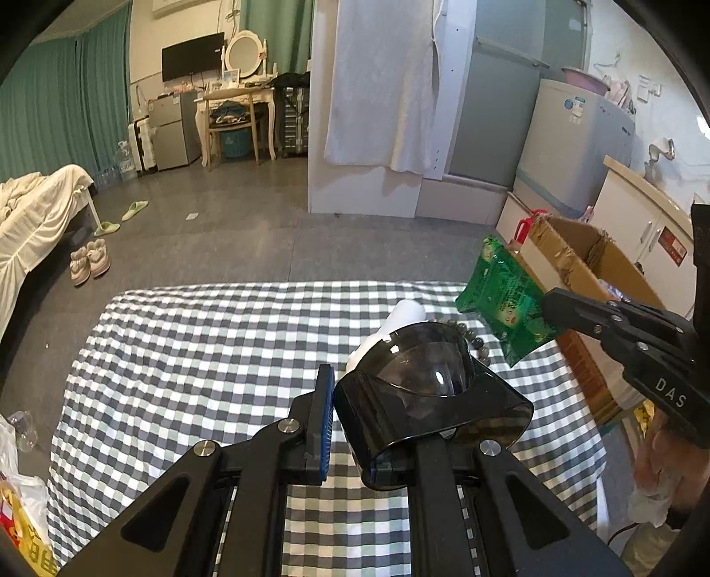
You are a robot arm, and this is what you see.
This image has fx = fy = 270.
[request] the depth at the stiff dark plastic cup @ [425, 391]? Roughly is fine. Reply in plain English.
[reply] By my estimate, the stiff dark plastic cup @ [425, 391] is 87 millimeters from the camera.
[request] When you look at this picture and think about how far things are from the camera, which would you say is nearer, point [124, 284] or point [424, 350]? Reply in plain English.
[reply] Between point [124, 284] and point [424, 350], the lens is nearest to point [424, 350].
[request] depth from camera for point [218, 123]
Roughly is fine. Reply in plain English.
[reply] The camera sees point [218, 123] at a depth of 1757 millimeters.
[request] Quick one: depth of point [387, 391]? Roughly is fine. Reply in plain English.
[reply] By my estimate, point [387, 391] is 90 millimeters from the camera.
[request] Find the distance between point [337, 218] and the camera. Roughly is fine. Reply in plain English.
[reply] The camera depth at point [337, 218] is 1443 millimeters.
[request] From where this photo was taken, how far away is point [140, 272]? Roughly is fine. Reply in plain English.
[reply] Point [140, 272] has a depth from the camera of 1073 millimeters.
